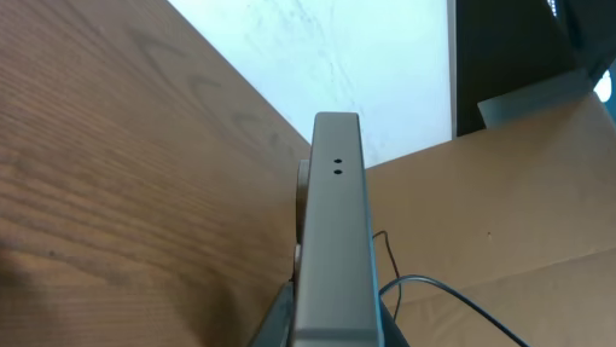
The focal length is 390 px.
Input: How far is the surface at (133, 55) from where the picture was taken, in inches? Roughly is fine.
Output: 16 inches
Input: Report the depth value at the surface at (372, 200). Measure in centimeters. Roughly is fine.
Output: 116 centimeters
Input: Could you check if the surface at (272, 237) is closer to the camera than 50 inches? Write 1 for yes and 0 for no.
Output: 1
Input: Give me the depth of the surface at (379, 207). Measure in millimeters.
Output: 1142 millimeters
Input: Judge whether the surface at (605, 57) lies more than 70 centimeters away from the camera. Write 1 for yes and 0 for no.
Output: 1
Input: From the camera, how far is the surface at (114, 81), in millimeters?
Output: 366 millimeters
